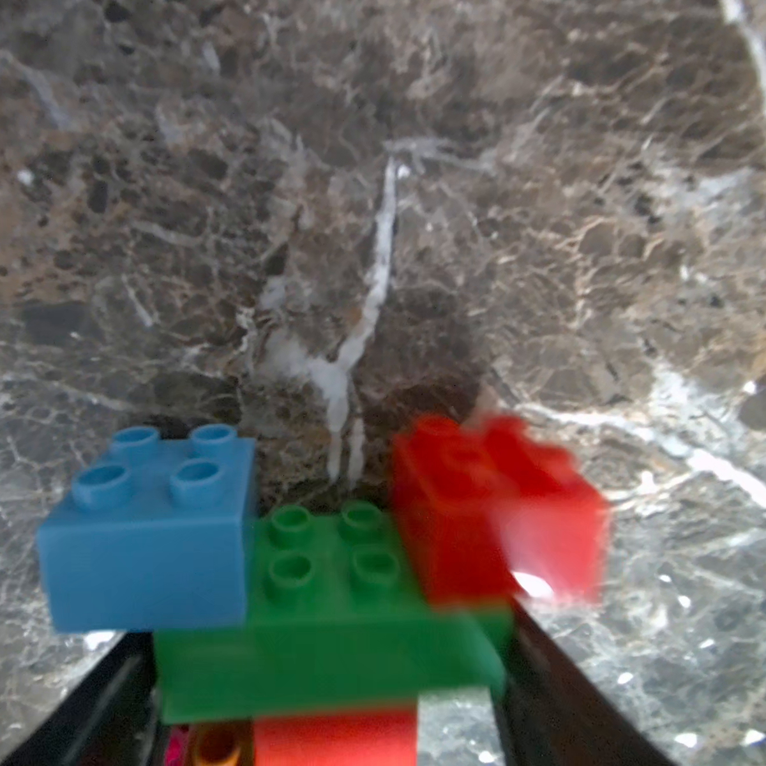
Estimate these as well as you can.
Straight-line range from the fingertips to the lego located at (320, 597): 2.1 cm.
